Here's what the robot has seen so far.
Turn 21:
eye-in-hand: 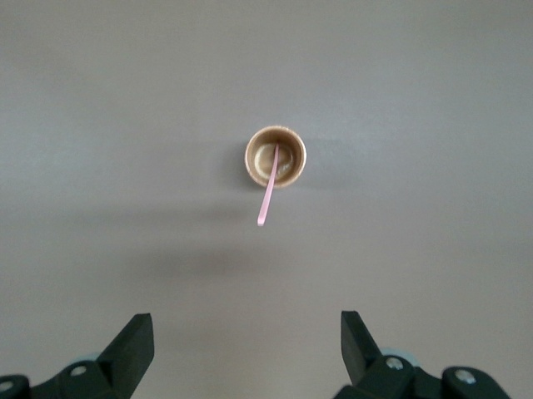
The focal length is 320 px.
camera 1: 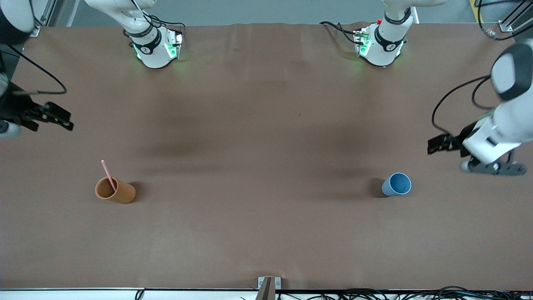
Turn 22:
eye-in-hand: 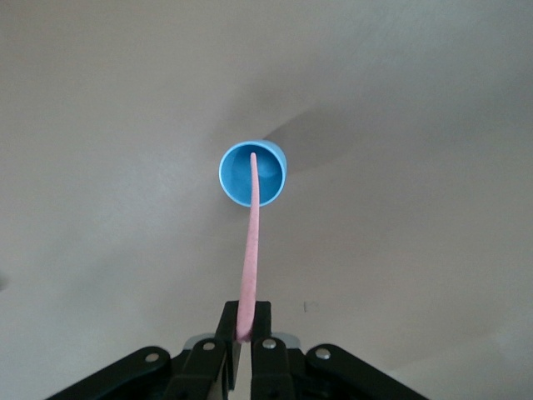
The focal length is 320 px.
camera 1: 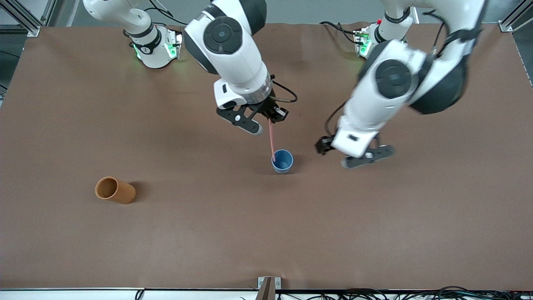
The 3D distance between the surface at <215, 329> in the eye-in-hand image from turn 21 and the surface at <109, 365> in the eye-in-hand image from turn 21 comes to 50 centimetres.
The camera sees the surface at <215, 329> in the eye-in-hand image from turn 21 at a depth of 58 centimetres.
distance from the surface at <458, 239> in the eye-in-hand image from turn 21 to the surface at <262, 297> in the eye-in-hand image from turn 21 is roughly 36 centimetres
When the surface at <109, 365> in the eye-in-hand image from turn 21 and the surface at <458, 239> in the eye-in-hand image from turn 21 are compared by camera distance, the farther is the surface at <458, 239> in the eye-in-hand image from turn 21.
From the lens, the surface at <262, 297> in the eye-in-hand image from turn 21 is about 57 centimetres away.
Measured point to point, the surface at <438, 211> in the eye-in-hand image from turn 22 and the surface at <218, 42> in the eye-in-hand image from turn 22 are 39 centimetres apart.
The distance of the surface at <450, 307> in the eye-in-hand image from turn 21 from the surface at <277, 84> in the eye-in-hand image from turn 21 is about 49 centimetres.
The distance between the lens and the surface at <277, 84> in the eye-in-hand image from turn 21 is 54 centimetres.
